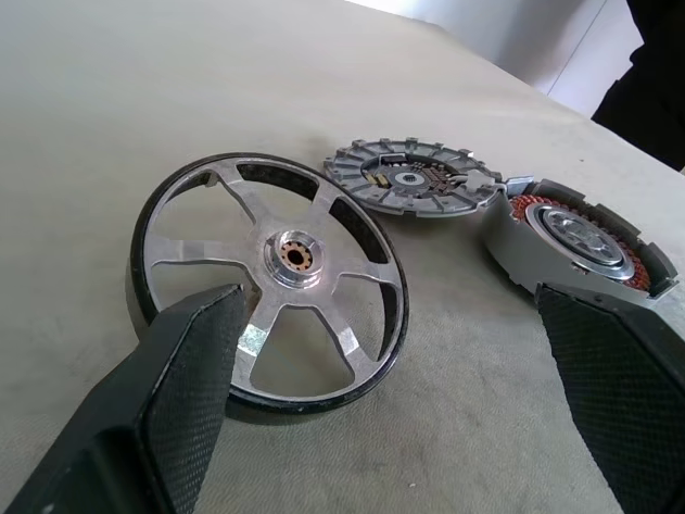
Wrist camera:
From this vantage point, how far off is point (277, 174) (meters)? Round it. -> It's 0.14 meters away.
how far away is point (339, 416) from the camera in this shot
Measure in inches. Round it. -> 5 inches.
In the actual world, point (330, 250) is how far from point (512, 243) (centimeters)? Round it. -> My estimate is 10 centimeters.
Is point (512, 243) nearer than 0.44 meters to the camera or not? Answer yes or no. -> Yes
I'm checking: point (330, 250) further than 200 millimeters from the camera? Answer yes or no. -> No
